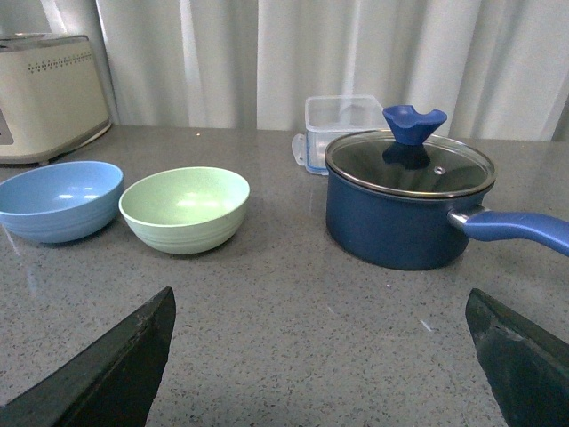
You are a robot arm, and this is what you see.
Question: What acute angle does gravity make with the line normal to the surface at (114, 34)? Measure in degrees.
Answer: 85

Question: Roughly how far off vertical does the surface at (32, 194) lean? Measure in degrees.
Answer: 26

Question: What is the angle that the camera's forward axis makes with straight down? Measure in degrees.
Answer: 60

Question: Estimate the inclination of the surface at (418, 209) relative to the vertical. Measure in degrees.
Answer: 8

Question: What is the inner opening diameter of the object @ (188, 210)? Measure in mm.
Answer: 119

